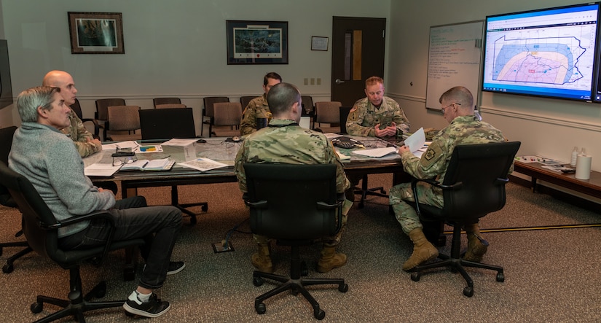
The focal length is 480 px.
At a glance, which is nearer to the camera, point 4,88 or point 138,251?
point 138,251

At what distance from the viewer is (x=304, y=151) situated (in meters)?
2.48

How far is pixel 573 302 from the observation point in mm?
2672

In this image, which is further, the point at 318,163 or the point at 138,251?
the point at 138,251

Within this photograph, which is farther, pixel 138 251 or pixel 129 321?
pixel 138 251

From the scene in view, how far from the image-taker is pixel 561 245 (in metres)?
3.48

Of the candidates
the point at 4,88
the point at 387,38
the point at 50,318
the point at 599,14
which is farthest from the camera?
the point at 387,38

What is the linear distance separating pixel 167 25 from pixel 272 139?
502 cm

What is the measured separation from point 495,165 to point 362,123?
1777 millimetres

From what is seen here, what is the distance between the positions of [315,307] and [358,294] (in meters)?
0.36

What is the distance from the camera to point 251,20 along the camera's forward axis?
709 cm

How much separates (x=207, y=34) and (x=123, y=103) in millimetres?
1554

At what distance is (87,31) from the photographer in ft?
21.5

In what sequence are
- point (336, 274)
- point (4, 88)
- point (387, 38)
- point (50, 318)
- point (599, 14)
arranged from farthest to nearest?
point (387, 38) → point (4, 88) → point (599, 14) → point (336, 274) → point (50, 318)

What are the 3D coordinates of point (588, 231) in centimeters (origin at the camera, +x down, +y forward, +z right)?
(55, 377, 225)

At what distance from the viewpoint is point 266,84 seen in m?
4.18

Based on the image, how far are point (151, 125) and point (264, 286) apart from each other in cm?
203

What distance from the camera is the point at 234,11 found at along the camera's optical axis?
702cm

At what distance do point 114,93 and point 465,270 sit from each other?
553 cm

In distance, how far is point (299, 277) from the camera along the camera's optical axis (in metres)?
2.72

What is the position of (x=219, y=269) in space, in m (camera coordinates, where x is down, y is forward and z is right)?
(0.69, 3.08, -0.52)

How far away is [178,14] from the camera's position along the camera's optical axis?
22.4 feet

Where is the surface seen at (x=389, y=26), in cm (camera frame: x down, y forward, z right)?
(-215, 770, 142)
